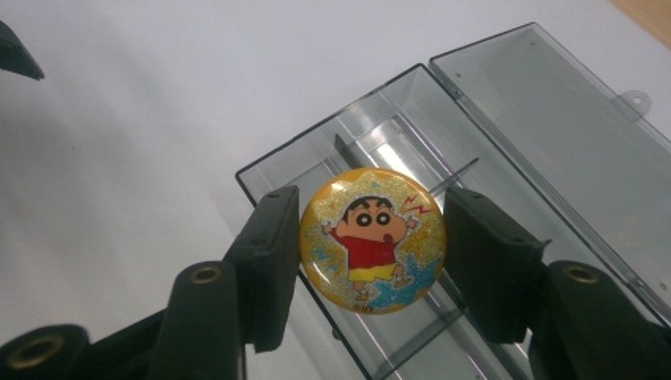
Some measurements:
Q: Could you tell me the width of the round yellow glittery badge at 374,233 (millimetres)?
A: Around 36 millimetres
